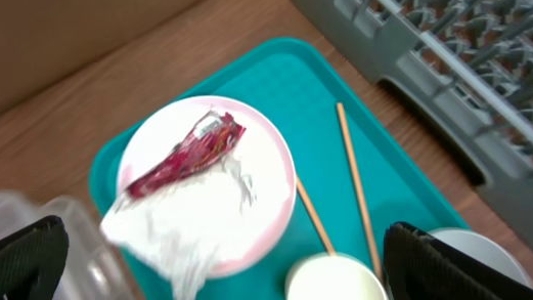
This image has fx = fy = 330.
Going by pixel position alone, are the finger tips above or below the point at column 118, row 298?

Above.

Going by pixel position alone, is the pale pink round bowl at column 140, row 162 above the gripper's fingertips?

Yes.

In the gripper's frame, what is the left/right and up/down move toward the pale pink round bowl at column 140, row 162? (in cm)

left: 9.3 and down: 13.0

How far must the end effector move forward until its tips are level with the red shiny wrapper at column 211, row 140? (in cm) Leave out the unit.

23.3

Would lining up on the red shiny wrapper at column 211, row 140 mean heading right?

No.

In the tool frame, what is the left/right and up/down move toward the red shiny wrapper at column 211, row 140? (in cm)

left: 1.6 and down: 10.5

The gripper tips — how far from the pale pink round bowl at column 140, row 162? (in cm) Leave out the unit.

27.9

